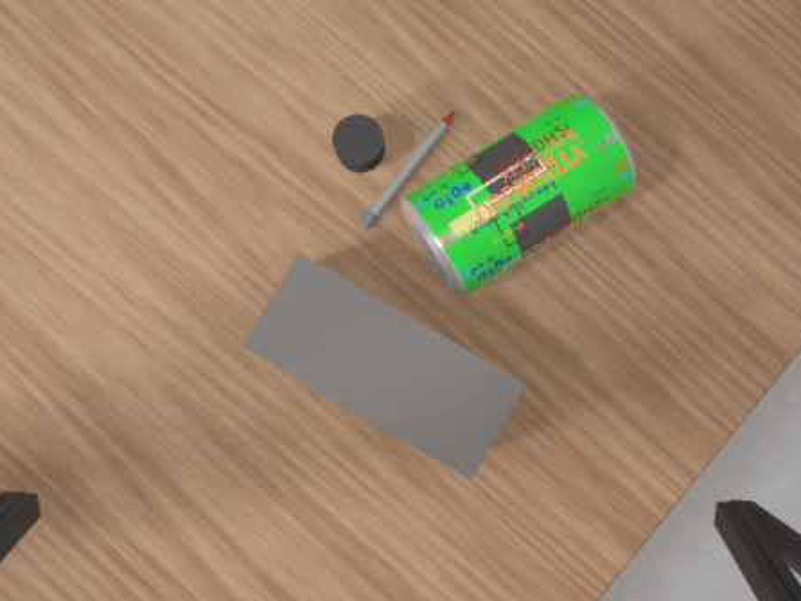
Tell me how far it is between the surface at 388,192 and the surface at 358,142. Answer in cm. About 3.6 centimetres
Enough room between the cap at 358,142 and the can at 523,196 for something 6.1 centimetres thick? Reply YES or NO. NO
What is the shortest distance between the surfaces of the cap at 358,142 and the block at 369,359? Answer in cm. About 6.0 centimetres
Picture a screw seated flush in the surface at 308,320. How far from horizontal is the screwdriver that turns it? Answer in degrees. About 90 degrees
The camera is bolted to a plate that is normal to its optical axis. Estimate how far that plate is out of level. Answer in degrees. About 2 degrees
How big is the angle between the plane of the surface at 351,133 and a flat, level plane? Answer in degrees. About 0 degrees
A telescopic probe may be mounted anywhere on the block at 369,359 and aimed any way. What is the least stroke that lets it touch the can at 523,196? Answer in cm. About 2.4 centimetres
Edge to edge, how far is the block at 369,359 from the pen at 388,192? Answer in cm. About 3.4 centimetres
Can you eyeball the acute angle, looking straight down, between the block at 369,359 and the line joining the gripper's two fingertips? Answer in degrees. About 30 degrees
